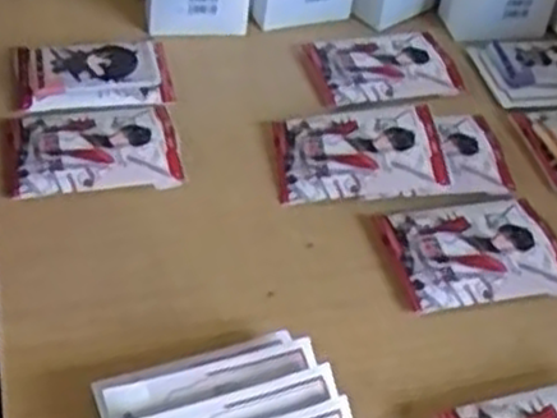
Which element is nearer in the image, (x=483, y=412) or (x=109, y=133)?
(x=483, y=412)

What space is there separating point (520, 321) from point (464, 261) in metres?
0.05

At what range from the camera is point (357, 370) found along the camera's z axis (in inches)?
19.61

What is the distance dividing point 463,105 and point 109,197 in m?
0.26

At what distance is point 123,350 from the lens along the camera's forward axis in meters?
0.49

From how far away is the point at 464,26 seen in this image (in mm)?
754

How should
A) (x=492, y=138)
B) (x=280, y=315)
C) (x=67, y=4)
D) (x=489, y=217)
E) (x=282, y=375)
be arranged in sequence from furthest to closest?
(x=67, y=4), (x=492, y=138), (x=489, y=217), (x=280, y=315), (x=282, y=375)

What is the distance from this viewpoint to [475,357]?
20.16 inches

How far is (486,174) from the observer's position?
0.61 m

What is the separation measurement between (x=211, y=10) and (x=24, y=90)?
15.5cm

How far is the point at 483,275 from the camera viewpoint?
1.807ft

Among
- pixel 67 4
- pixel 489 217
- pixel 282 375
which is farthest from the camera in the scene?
pixel 67 4

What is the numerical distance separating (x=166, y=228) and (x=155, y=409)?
157 mm

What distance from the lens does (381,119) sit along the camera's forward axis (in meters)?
0.61

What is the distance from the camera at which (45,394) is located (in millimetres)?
469

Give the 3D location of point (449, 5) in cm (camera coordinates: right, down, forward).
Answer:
(13.9, -16.5, 76.3)

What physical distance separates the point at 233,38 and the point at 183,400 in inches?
14.30

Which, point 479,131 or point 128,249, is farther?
point 479,131

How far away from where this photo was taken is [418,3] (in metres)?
0.76

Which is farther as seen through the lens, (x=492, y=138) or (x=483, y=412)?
(x=492, y=138)

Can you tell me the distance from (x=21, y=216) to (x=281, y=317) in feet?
0.55

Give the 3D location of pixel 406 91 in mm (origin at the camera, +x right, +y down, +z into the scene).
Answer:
(92, -85, 680)

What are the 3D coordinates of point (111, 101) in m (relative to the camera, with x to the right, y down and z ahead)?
(-0.114, -0.073, 0.634)
